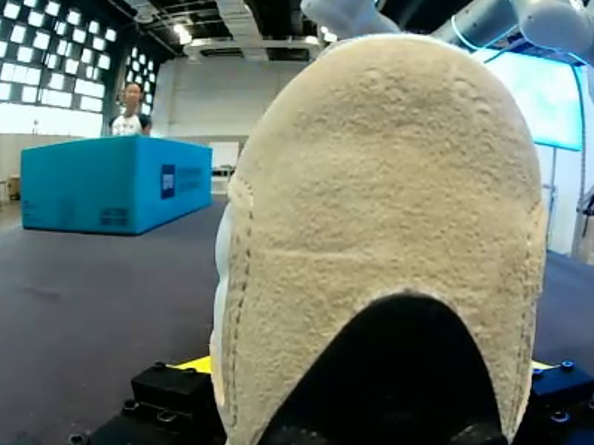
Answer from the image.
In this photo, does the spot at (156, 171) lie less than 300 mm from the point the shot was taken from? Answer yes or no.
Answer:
no
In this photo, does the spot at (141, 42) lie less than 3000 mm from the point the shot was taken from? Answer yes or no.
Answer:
no
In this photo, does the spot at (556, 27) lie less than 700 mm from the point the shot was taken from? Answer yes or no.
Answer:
yes
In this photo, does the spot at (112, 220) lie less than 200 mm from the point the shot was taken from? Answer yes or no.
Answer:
no
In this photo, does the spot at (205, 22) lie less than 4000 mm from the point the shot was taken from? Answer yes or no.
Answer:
no
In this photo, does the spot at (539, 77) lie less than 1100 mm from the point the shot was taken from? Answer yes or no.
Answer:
no
